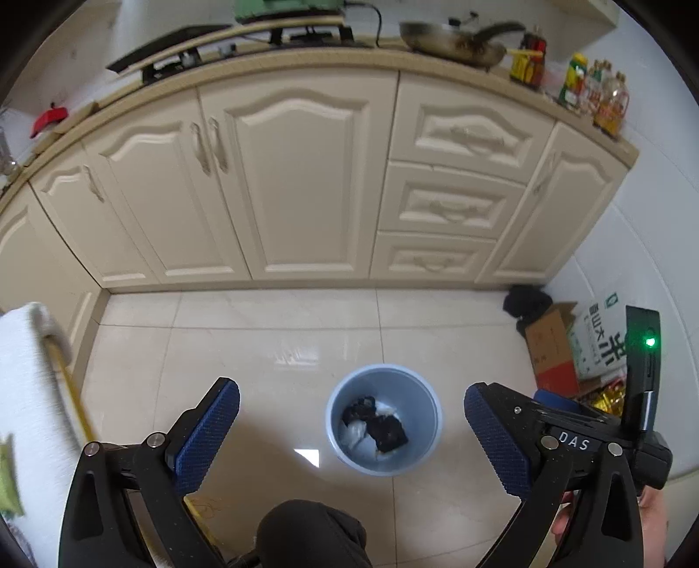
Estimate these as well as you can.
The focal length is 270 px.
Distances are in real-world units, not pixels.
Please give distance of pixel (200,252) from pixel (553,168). 103.0 cm.
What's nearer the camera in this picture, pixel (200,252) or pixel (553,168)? Pixel (553,168).
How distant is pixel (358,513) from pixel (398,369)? 44.4 cm.
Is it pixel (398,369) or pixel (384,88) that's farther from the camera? Pixel (398,369).
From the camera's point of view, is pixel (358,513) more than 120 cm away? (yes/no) No.
